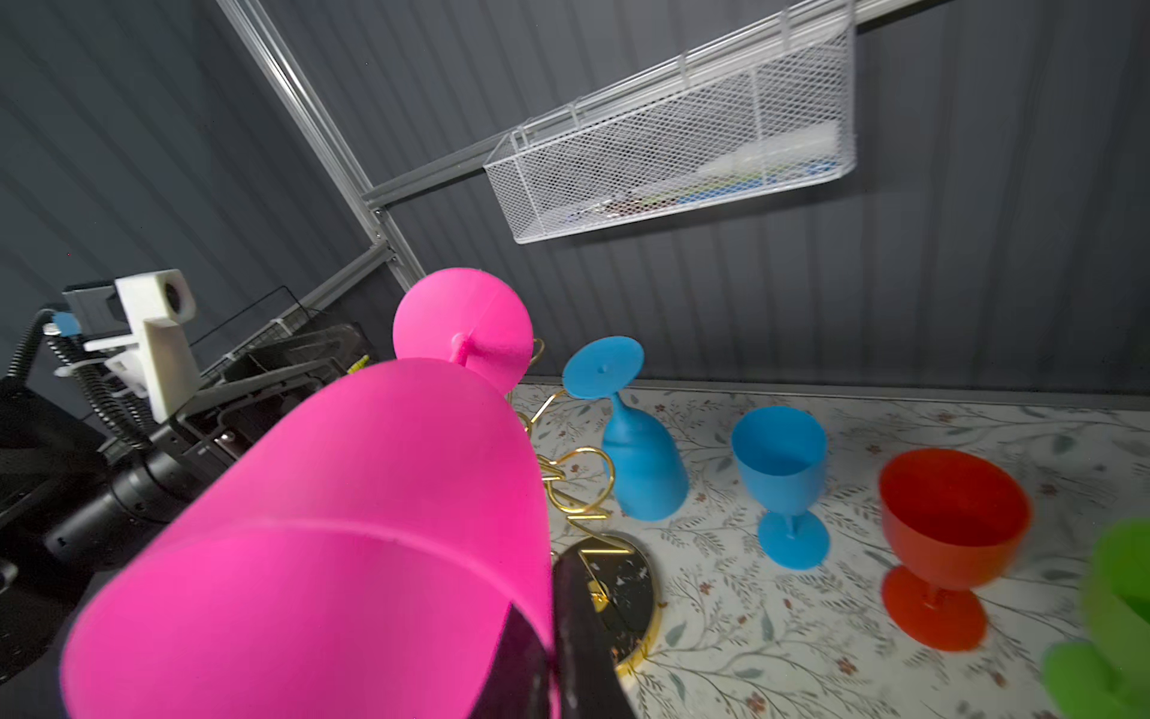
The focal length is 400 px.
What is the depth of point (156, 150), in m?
0.599
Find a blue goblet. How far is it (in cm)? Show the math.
Position in the image: (653, 485)
Opposite edges: (593, 341), (658, 520)
Size in pixels = sqrt((658 - 593)**2 + (520 - 341)**2) = 190 px
True size ~ 18.1 cm
Depth = focal length * true size / size in pixels = 400 * 18.1 / 190 = 38.1 cm
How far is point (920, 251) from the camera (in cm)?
46.9
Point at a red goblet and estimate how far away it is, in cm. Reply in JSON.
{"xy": [956, 507], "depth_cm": 33.8}
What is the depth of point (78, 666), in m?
0.062
